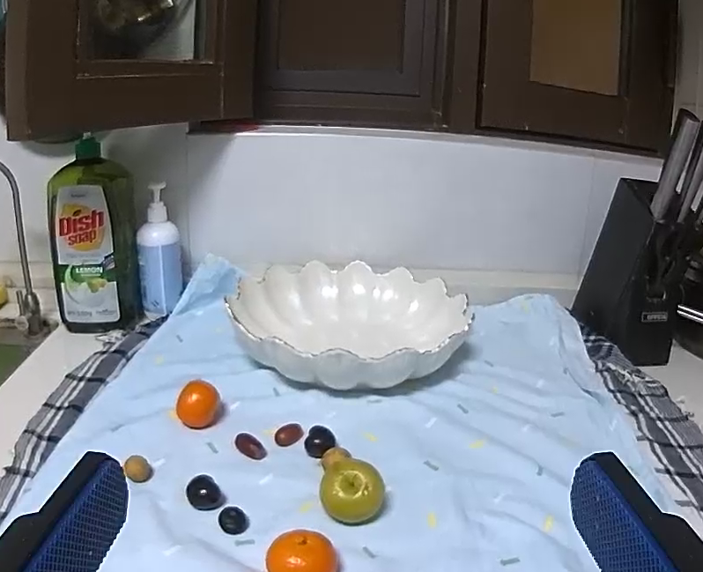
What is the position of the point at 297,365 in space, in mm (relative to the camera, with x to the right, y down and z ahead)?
(-53, 78, 528)

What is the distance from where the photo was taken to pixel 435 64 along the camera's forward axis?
821 mm

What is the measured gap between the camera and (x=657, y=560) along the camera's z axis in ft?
0.229

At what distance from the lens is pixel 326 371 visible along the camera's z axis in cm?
52.4

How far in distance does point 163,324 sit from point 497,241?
48.6cm

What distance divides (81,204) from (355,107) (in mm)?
455

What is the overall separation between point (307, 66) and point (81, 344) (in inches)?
21.45

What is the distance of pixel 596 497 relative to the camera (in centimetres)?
9.5

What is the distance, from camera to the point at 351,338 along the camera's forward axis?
2.263 feet

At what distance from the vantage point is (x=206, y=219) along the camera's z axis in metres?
0.745

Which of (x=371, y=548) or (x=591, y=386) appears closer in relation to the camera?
(x=371, y=548)

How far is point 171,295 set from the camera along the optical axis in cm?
71.0

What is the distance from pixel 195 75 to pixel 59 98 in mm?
190

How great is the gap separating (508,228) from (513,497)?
0.461 m

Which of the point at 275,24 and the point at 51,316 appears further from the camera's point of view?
the point at 275,24

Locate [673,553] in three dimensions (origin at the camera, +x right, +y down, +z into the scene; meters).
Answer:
(0.052, 0.043, 0.069)

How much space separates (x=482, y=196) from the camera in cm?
75.8

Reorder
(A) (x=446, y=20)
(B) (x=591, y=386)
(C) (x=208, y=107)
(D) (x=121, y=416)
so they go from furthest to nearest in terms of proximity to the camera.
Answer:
(A) (x=446, y=20), (C) (x=208, y=107), (B) (x=591, y=386), (D) (x=121, y=416)

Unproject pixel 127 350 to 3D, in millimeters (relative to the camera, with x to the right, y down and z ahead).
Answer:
(-268, 77, 609)

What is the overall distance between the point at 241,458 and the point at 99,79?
0.408 meters

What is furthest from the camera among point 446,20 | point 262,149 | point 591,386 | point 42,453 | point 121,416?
point 446,20

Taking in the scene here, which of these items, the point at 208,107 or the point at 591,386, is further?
the point at 208,107

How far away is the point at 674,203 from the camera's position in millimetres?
559
